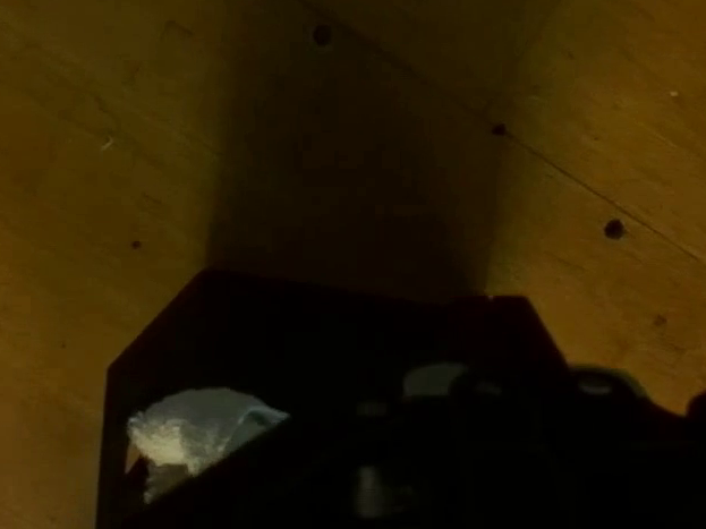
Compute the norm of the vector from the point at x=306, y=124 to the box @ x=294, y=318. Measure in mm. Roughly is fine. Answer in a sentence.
I get 93 millimetres.

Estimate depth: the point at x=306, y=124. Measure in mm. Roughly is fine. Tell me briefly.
About 375 millimetres.

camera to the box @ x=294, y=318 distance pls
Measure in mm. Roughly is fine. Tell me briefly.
Estimated at 342 millimetres.

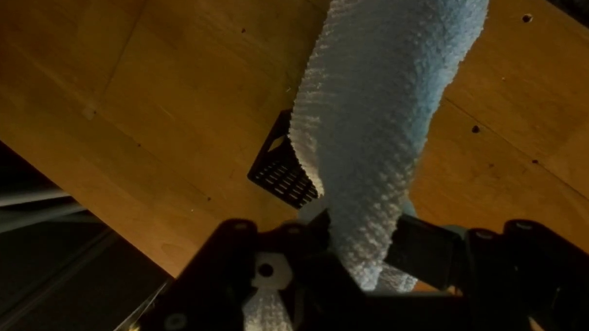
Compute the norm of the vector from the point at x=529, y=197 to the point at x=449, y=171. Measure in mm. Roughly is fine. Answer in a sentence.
I get 96 millimetres.

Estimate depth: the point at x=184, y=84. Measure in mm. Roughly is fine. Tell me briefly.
About 503 millimetres.

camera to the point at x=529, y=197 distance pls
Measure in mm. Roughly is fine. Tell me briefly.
Estimated at 438 millimetres.

